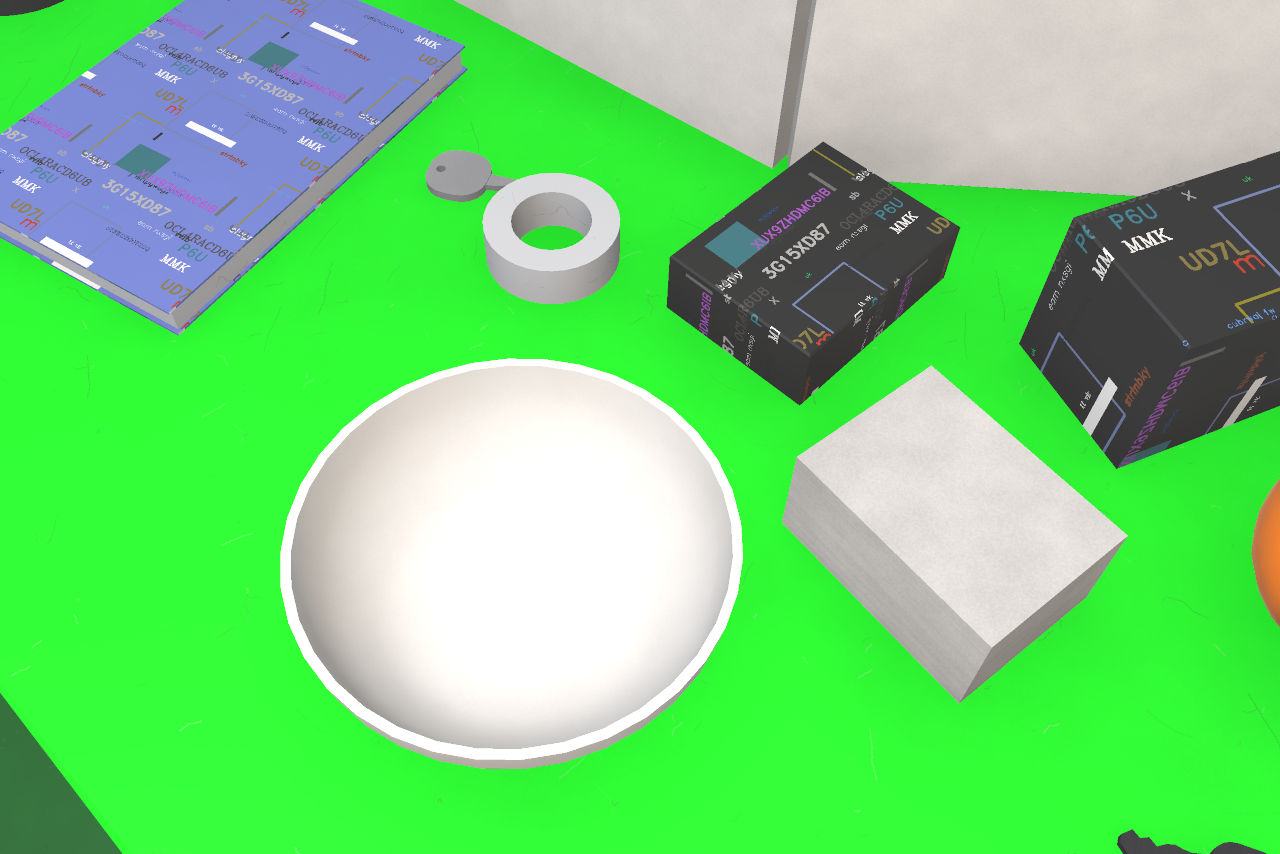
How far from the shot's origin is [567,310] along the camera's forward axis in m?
0.486

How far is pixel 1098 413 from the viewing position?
446 mm

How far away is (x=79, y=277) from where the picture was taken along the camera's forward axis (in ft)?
1.602

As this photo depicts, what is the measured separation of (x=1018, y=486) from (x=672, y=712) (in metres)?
0.132

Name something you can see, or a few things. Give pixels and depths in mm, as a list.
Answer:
- key [462, 176]: 523 mm
- box [810, 270]: 460 mm

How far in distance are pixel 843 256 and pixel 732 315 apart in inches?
1.93

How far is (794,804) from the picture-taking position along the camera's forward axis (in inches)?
14.70

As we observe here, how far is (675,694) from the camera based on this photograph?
0.338 meters

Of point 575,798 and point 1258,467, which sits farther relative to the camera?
point 1258,467

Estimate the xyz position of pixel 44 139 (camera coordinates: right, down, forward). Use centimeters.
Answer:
(-24.9, -12.0, 51.6)

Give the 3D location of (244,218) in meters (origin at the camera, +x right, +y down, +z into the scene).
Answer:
(-0.158, -0.083, 0.492)

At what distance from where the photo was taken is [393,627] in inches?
15.54

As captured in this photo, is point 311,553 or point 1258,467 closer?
point 311,553

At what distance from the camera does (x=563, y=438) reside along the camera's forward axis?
42.0 centimetres

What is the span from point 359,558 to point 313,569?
0.075ft

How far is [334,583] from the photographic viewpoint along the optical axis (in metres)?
0.384

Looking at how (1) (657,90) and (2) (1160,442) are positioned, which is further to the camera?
(1) (657,90)

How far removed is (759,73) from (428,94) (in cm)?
15.2
